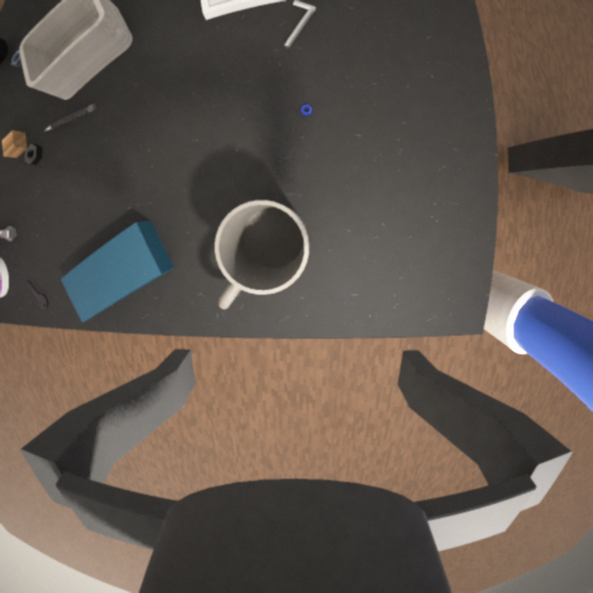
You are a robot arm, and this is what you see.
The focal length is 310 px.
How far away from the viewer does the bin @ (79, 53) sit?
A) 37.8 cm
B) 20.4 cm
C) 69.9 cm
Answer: B) 20.4 cm
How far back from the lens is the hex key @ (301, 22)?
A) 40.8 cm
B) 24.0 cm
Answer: B) 24.0 cm
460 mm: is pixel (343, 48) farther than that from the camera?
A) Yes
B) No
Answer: B) No
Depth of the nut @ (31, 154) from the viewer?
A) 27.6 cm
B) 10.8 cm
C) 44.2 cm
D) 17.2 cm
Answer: A) 27.6 cm
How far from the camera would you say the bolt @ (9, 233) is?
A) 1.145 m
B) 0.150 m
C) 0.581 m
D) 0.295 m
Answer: D) 0.295 m
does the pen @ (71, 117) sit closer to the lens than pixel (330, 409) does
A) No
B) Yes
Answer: B) Yes
